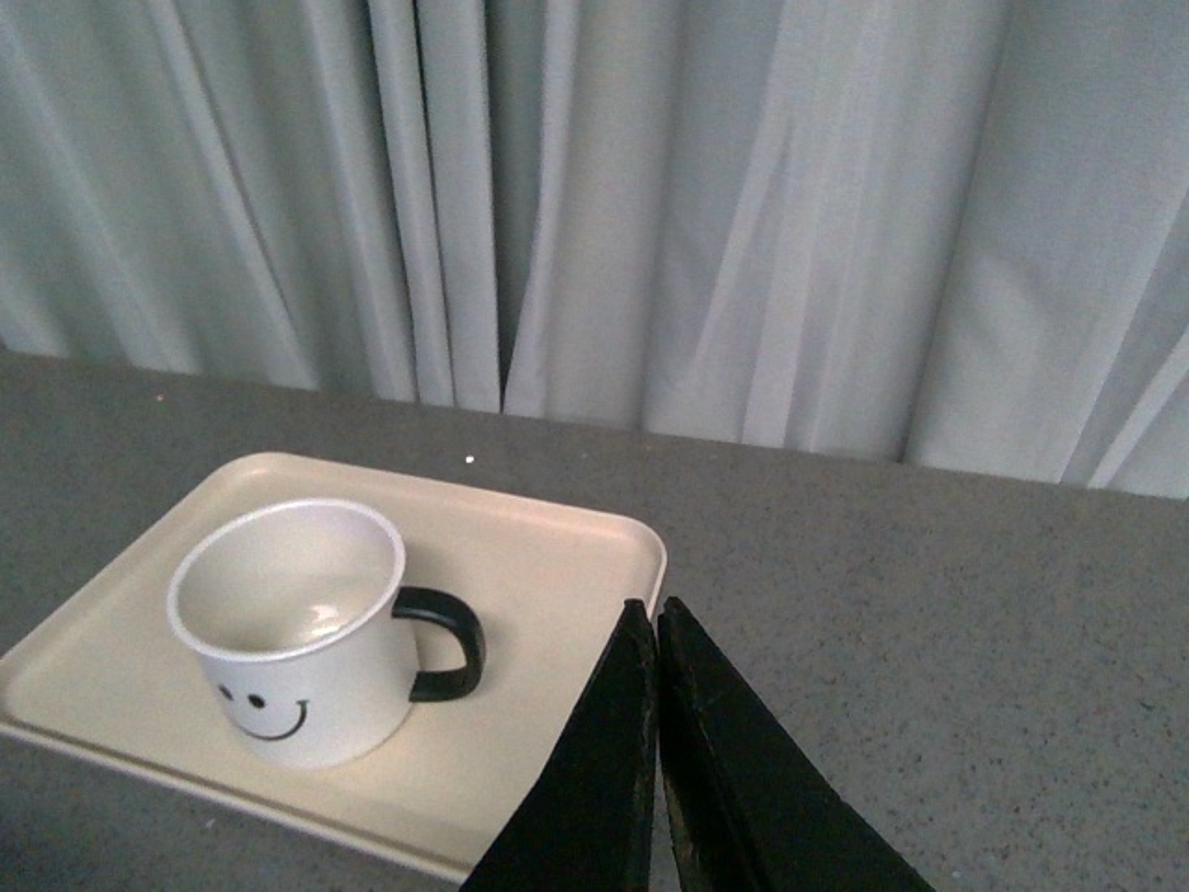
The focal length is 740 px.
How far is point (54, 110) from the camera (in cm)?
51.0
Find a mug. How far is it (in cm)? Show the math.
Location: (279, 603)
Opposite edges: (253, 511), (392, 730)
Span in pixels = √((392 − 253)² + (730 − 511)²) = 259 px
Actual span ≈ 11.7 cm
Depth = focal length × actual span ÷ span in pixels = 740 × 11.7 ÷ 259 = 33.4 cm
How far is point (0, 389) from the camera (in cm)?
62.6
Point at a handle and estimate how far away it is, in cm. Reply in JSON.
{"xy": [428, 604], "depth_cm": 30.6}
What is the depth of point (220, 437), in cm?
56.4
